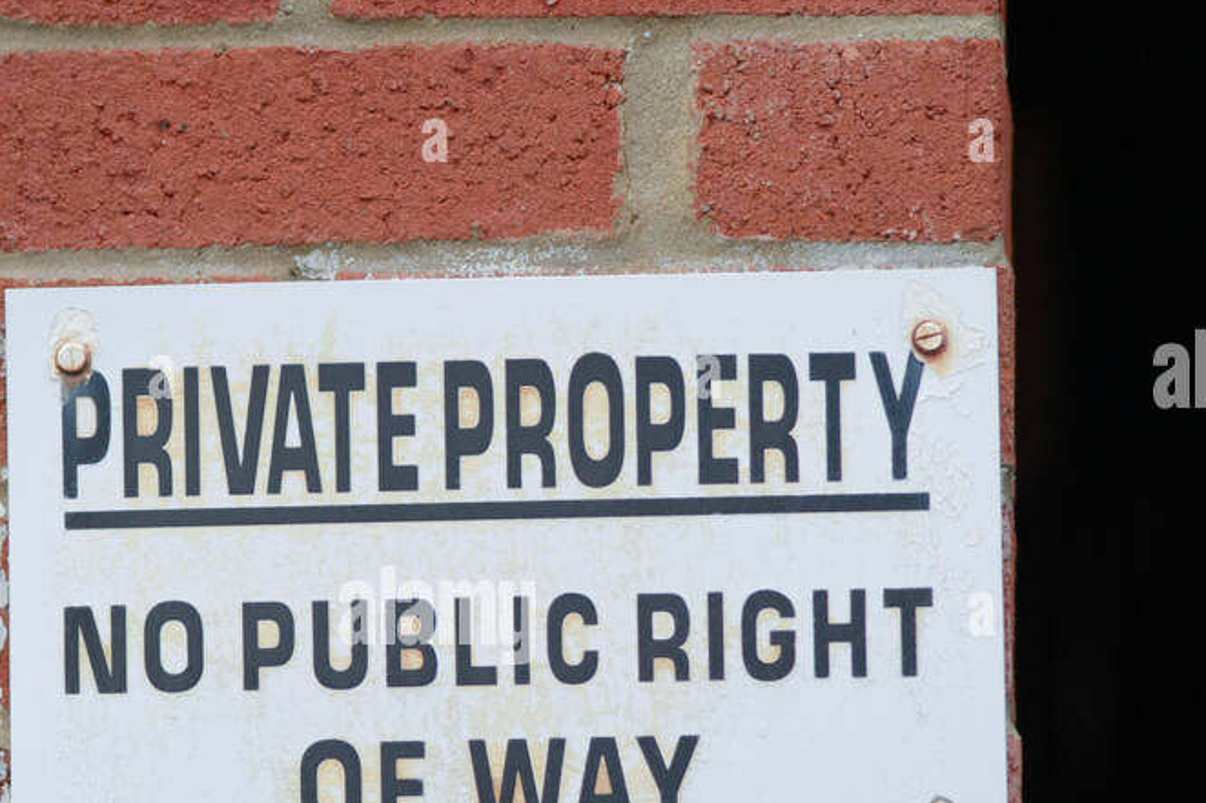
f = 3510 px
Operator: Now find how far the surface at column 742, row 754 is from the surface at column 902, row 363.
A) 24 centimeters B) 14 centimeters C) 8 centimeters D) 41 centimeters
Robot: B) 14 centimeters
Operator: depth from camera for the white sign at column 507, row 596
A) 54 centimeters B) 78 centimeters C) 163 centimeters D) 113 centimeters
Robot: D) 113 centimeters
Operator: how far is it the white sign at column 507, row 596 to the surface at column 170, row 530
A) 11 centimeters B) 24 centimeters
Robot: A) 11 centimeters
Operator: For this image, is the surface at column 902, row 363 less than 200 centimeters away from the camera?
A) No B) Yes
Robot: B) Yes
